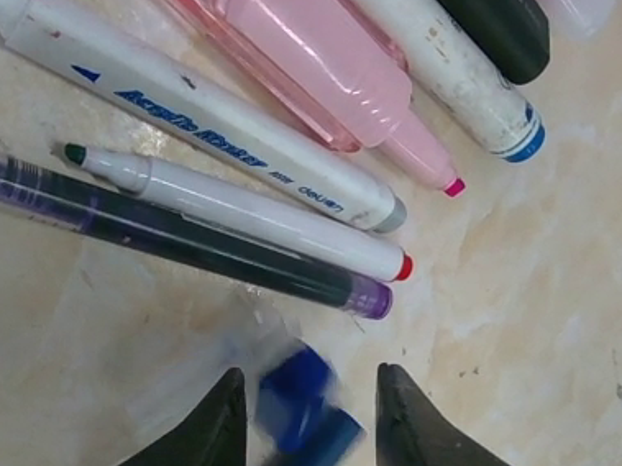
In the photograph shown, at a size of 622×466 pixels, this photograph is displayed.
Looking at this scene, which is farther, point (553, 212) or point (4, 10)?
point (553, 212)

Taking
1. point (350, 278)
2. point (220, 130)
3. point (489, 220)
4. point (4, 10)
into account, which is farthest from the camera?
point (489, 220)

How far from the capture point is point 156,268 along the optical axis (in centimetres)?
15.1

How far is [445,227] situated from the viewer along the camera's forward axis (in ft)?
0.630

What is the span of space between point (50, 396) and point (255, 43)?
82 mm

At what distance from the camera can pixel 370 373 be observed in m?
0.186

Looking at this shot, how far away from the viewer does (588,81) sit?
0.212 meters

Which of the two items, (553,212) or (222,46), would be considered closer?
(222,46)

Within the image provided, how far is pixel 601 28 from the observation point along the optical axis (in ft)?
0.693

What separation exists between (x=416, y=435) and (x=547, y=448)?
0.152 m

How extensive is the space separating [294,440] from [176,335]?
39mm

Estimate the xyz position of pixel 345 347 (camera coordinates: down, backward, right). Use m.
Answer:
(0.029, -0.181, 0.009)

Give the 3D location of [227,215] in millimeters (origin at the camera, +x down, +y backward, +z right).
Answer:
(-3, -149, -17)

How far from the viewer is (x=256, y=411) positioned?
0.168 m

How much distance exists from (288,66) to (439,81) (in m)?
0.041

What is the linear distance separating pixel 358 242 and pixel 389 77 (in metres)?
0.037

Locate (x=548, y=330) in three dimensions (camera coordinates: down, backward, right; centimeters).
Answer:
(3.1, -22.1, 7.5)

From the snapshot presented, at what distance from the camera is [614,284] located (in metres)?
0.235

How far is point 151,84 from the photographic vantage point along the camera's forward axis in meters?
0.134

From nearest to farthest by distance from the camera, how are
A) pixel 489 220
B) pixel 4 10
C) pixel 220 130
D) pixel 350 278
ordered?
pixel 4 10 → pixel 220 130 → pixel 350 278 → pixel 489 220

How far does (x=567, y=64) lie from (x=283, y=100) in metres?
0.099

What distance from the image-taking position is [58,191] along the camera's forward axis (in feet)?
0.428

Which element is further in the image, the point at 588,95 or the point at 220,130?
the point at 588,95
